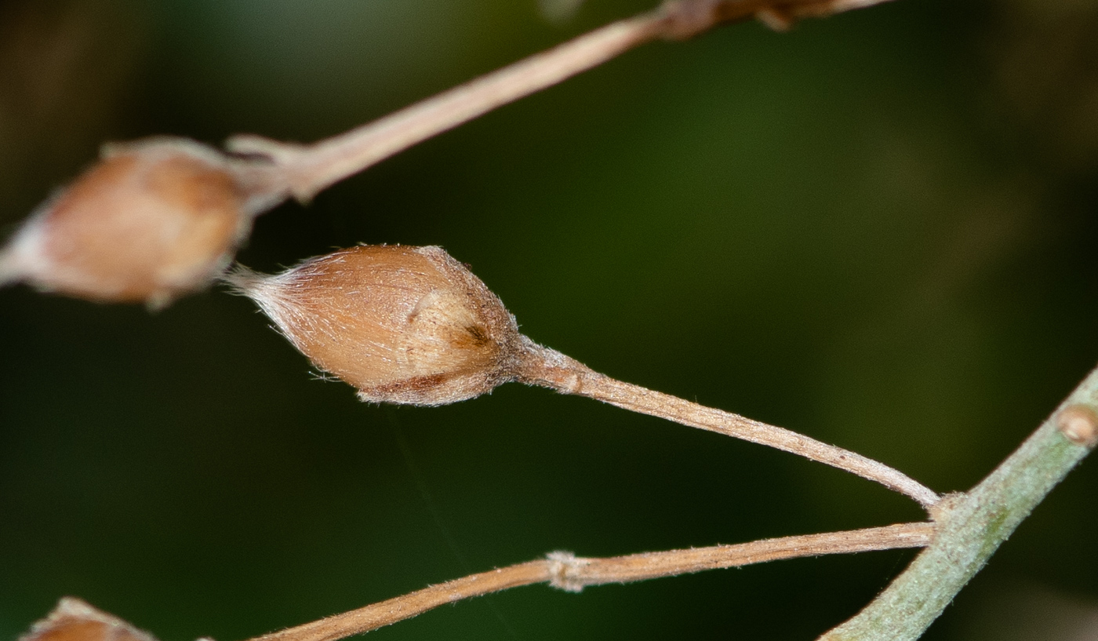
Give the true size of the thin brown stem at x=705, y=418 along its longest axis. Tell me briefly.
Probably 1.0 centimeters.
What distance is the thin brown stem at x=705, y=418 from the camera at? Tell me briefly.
About 3.6 centimeters from the camera.
